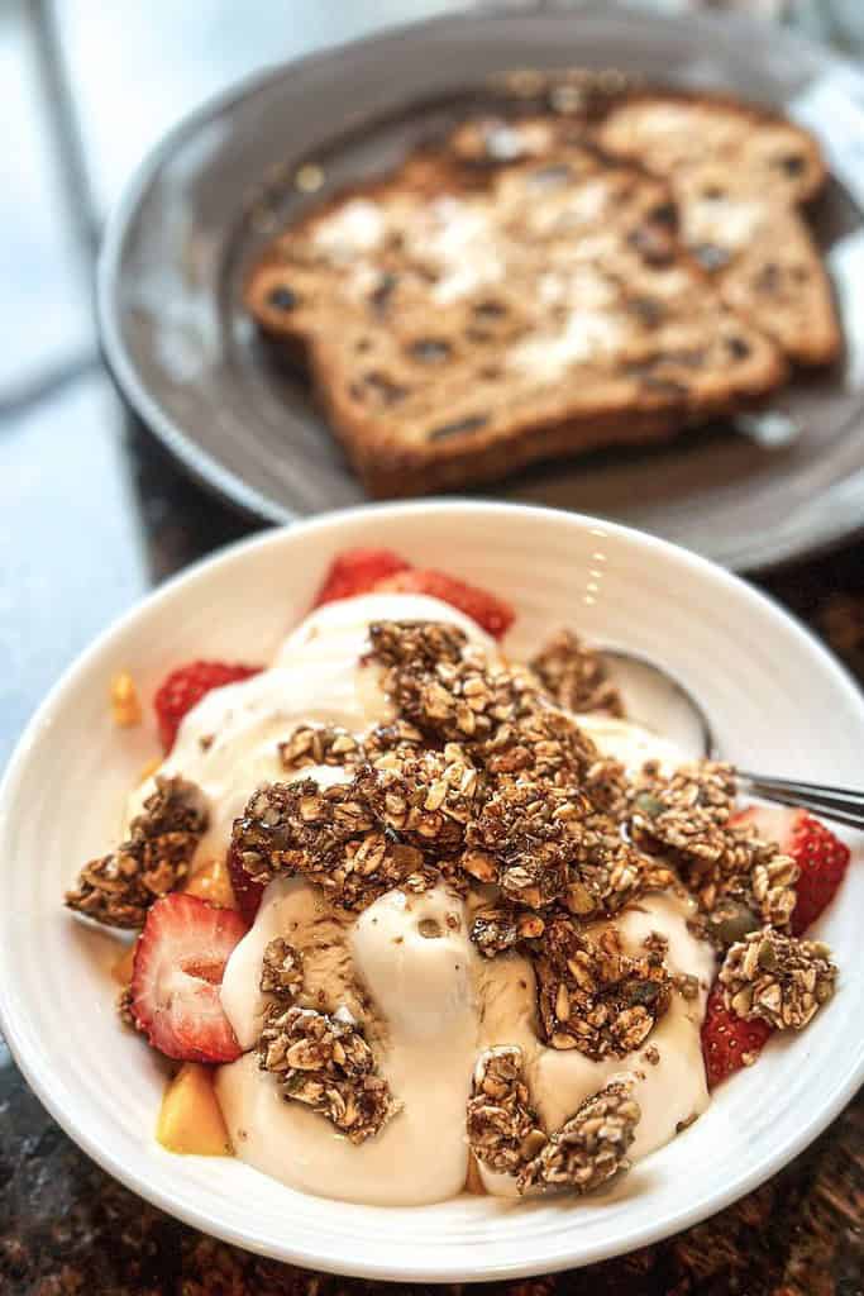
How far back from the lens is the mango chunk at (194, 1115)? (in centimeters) Somewhere near 40.4cm.
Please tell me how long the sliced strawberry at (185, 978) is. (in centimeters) Looks like 3.4cm.
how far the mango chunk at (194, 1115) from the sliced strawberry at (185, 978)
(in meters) I'd say 0.027m.
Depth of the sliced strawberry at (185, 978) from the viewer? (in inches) Approximately 16.3in.
